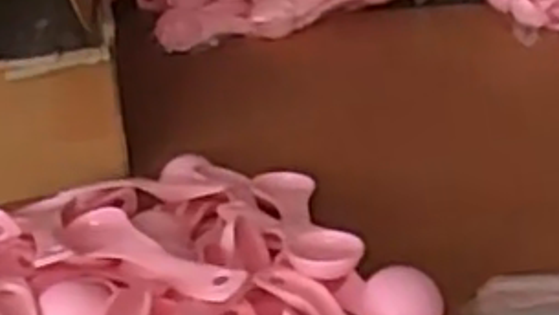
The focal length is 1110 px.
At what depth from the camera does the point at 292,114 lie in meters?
0.825

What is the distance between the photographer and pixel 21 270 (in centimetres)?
52.6

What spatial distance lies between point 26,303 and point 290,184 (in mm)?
225

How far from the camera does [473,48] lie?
0.853 meters

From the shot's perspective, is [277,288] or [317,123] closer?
[277,288]

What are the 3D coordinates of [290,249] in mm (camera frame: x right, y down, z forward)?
(5, 45, 548)

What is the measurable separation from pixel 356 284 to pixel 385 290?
0.016 m

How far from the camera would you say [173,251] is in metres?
0.531

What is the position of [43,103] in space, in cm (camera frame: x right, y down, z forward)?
(-14.5, -3.3, 67.0)

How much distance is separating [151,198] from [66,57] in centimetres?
10.0

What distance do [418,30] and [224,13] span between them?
0.161 m

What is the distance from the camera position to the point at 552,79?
0.801 metres

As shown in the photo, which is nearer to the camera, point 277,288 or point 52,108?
point 277,288

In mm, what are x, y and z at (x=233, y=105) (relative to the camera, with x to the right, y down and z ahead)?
(-35, -40, 848)

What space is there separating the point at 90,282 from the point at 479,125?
0.366 meters

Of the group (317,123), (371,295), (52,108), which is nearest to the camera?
(371,295)

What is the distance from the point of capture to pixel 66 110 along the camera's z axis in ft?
2.216

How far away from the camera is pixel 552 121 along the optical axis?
75.9 cm

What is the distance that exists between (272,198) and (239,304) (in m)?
0.129

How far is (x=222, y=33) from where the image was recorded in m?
0.910

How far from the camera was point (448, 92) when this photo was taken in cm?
81.7

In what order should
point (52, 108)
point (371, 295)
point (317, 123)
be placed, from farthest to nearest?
point (317, 123) → point (52, 108) → point (371, 295)
